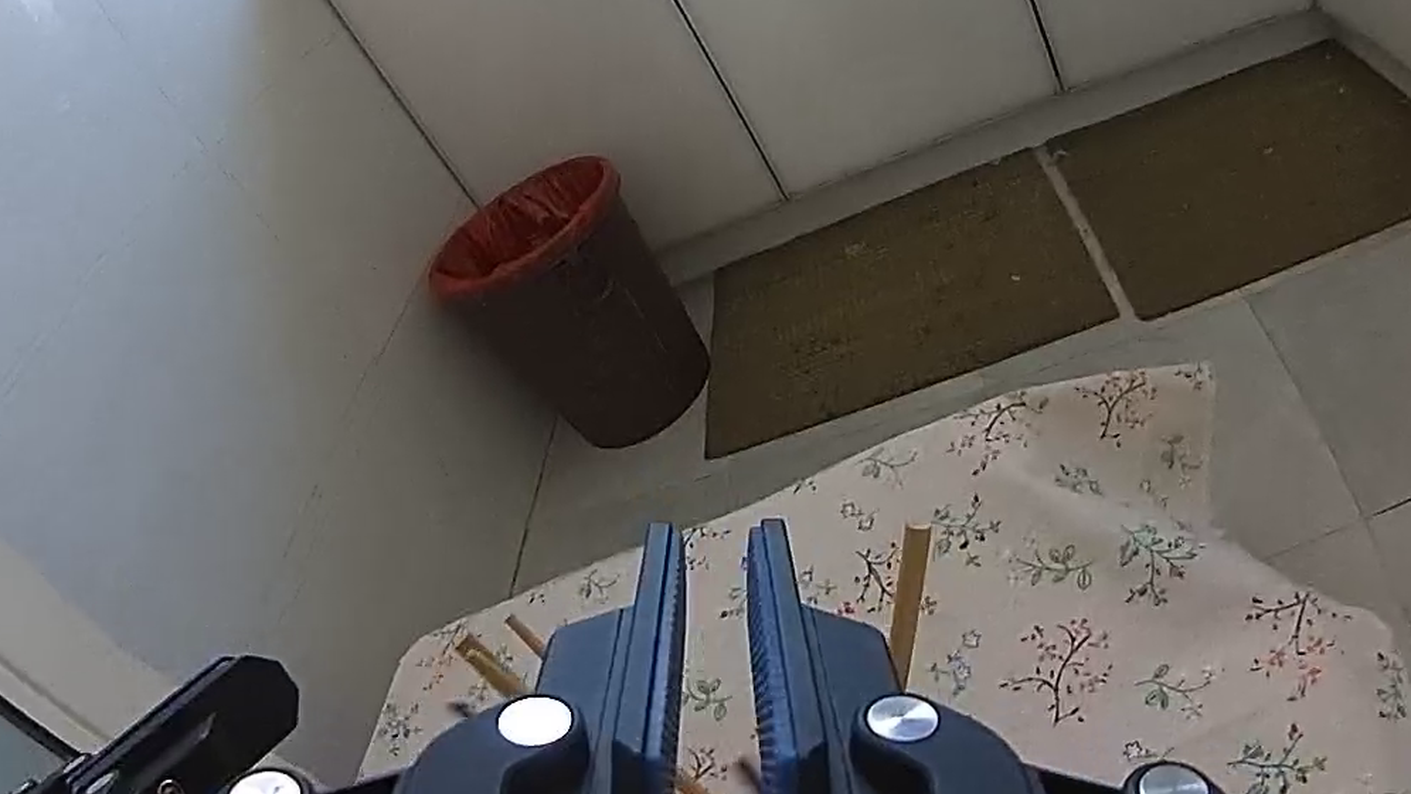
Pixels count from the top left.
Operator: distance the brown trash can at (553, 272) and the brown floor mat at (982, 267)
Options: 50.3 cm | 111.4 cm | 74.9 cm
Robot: 50.3 cm
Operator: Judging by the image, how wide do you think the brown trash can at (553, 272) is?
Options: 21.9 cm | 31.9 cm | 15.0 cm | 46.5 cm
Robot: 21.9 cm
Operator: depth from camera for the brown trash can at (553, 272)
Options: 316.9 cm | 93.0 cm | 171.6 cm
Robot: 93.0 cm
